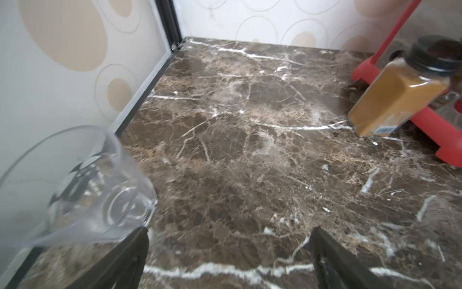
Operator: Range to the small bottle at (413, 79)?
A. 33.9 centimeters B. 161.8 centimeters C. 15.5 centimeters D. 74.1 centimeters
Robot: C
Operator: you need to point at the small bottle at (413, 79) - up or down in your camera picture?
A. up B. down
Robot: A
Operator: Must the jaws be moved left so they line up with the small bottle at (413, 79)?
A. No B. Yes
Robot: A
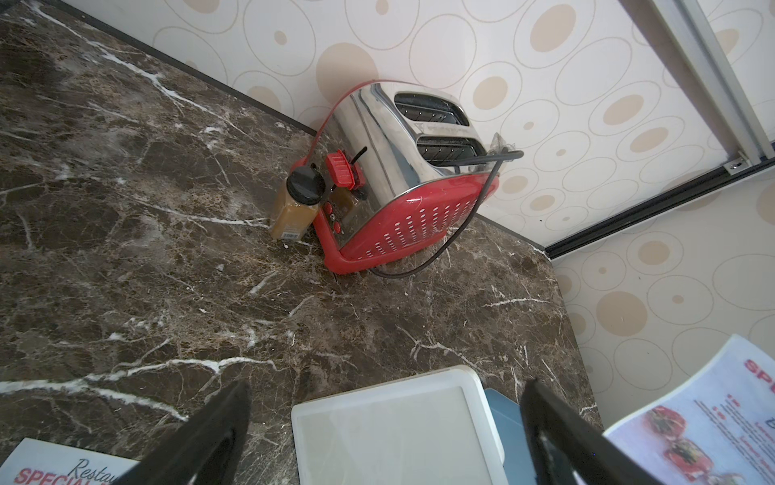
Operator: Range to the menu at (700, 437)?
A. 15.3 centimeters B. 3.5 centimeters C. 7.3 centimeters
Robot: A
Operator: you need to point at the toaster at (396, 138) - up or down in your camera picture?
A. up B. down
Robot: A
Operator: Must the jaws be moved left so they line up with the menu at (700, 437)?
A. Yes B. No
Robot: B
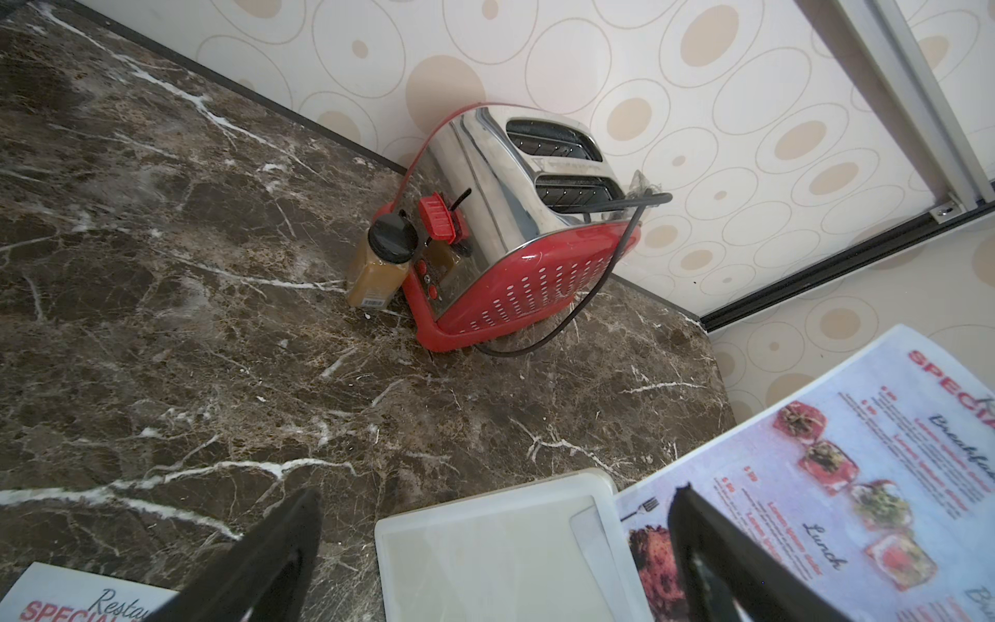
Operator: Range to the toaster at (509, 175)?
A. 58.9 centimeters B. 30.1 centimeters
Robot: B
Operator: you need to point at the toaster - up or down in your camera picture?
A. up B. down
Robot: A
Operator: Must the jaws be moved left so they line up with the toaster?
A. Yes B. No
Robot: B
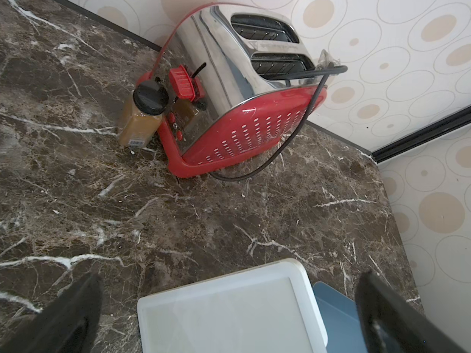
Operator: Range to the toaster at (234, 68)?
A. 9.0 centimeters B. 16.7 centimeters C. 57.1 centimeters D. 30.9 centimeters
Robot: D
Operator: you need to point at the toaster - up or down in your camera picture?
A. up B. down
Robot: A
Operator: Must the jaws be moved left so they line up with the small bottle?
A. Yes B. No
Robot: A
